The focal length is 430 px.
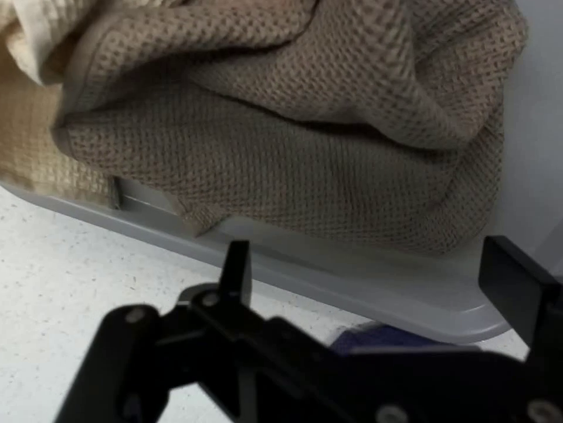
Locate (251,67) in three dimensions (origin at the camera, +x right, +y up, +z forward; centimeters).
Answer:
(-1.4, 6.6, 19.8)

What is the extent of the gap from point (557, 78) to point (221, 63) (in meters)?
0.208

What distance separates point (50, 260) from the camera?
0.314 m

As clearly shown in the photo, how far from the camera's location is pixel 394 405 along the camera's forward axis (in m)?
0.071

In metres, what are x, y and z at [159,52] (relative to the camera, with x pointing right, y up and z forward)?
(-0.051, 0.067, 0.180)

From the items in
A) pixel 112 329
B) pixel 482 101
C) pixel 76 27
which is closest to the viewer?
pixel 112 329

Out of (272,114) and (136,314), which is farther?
(272,114)

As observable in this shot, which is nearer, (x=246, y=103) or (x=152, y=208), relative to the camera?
(x=246, y=103)

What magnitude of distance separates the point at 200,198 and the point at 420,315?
0.196m

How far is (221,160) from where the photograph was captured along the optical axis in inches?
9.53

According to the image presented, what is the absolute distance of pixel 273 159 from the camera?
25.2 cm

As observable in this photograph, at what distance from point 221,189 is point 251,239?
0.071 metres

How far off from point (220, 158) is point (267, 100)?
56 millimetres

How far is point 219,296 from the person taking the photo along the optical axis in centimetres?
11.5

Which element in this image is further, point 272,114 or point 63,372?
point 63,372

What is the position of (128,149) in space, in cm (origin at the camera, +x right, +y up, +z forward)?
(-8.0, 3.2, 22.3)

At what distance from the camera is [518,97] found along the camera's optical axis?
0.267 meters

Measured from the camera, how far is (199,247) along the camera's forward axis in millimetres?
293

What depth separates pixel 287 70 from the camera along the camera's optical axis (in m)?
0.188

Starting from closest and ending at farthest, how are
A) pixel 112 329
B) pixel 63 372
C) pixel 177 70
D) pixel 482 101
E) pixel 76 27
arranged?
1. pixel 112 329
2. pixel 76 27
3. pixel 482 101
4. pixel 177 70
5. pixel 63 372

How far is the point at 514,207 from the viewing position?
301mm

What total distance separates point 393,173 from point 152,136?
13.9 cm

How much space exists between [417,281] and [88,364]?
27.9 centimetres
